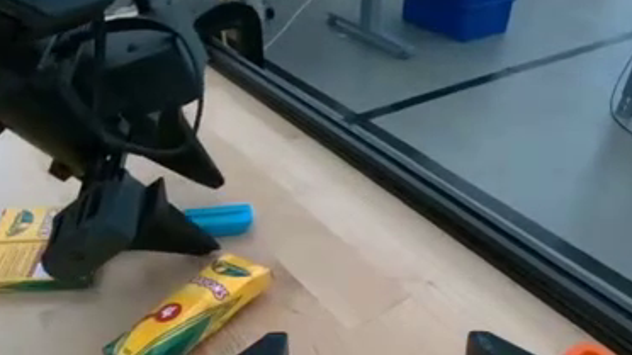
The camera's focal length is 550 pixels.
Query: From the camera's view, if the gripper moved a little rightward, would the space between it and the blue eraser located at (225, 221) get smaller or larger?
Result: larger
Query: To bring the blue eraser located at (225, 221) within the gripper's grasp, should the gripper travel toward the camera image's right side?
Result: no
